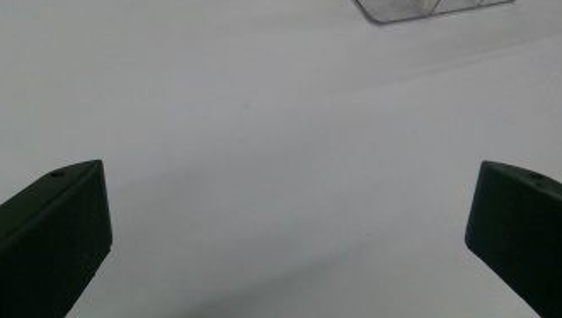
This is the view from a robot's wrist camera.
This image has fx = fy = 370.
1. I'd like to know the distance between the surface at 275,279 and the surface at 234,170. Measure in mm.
Roughly 48 mm.
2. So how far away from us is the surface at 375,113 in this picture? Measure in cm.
It's 19.1 cm away.
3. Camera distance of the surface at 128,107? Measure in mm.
Roughly 162 mm.
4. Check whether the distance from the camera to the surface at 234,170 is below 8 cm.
no
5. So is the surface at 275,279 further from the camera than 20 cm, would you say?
no
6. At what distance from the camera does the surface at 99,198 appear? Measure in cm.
8.4 cm or so.
